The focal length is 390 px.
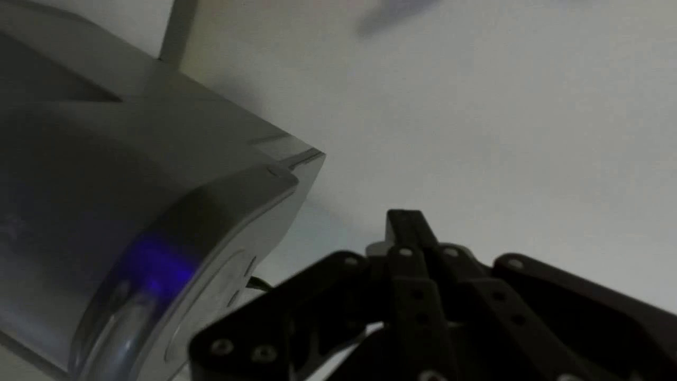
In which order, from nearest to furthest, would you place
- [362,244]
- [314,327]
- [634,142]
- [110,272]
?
[314,327] → [110,272] → [634,142] → [362,244]

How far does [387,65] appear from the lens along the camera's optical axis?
2.357 ft

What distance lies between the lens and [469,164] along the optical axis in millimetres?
729

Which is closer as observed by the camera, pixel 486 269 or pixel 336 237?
pixel 486 269

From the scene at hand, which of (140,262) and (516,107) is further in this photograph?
(516,107)

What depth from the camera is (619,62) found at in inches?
24.89

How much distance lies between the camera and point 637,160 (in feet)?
2.165

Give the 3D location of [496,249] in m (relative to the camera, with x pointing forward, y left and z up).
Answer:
(0.763, -0.310, -0.113)

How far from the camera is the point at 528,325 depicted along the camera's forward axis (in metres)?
0.086

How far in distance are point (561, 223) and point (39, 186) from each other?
775mm

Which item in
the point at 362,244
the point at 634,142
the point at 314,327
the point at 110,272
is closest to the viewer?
the point at 314,327

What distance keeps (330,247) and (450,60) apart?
1.475 ft

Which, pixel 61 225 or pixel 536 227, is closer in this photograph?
pixel 61 225

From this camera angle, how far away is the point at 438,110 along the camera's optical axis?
718mm

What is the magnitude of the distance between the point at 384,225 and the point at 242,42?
1.532 feet

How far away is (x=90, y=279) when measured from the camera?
16.6 cm

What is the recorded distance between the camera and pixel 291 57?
2.480ft

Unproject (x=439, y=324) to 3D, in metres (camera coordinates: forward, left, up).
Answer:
(0.087, -0.023, -0.030)

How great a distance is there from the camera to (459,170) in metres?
0.737

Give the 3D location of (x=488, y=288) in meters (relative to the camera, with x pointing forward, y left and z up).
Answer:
(0.101, -0.039, -0.025)

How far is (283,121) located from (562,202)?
1.815 ft

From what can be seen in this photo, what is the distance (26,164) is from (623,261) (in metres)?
0.865

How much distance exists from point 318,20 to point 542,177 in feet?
1.646
